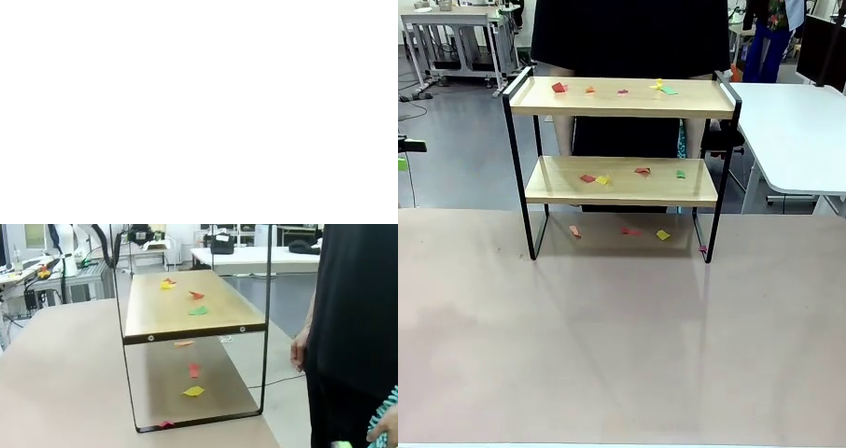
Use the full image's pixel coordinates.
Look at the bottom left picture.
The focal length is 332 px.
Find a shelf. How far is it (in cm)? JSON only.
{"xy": [193, 322], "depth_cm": 44.8}
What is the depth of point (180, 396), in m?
0.580
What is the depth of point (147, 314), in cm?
50.4
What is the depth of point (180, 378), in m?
0.638
